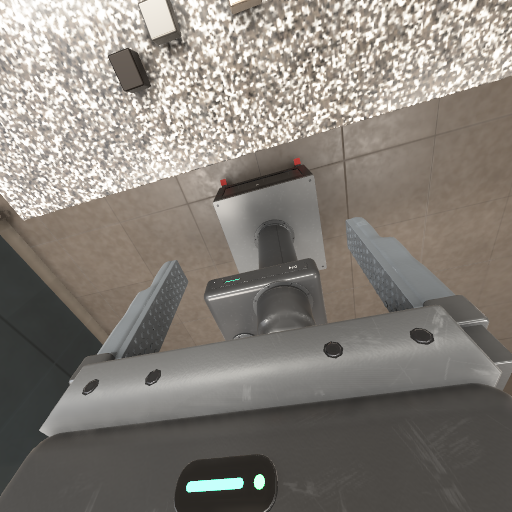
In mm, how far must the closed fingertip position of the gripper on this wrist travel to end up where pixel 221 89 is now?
355

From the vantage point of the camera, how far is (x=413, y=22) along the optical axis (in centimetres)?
33.8

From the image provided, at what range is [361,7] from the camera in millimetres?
330

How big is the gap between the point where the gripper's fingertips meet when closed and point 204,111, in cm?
35.3

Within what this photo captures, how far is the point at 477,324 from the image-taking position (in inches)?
2.65

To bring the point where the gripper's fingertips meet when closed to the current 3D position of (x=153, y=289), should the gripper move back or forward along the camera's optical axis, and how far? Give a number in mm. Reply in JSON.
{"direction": "back", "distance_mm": 23}

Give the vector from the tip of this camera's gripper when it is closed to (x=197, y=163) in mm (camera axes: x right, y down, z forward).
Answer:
(-112, -171, 283)

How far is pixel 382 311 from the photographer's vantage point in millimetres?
1815

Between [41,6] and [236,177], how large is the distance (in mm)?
981

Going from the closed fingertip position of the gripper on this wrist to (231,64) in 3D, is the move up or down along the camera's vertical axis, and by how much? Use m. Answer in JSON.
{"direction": "up", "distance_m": 0.295}

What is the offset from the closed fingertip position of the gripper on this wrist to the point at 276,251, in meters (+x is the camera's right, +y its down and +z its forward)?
(0.075, -0.015, 0.727)

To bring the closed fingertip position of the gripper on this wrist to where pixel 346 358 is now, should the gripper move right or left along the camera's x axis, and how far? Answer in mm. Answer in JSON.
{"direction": "right", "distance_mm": 19}

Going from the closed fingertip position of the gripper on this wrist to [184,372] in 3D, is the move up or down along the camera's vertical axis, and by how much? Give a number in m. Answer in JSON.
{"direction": "down", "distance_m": 0.034}

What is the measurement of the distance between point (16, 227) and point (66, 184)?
1.478m

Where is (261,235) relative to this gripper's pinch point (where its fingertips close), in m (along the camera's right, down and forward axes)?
(0.022, -0.092, 0.915)

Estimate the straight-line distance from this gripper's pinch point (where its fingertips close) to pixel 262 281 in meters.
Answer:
0.501

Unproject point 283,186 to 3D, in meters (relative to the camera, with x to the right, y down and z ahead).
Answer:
(0.120, -0.302, 1.016)

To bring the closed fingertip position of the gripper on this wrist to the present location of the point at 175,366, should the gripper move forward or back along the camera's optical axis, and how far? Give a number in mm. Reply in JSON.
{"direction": "back", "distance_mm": 87}

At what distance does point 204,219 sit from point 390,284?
1.392m

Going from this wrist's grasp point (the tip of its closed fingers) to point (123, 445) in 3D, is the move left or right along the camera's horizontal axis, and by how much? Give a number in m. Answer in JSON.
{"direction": "left", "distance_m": 0.032}
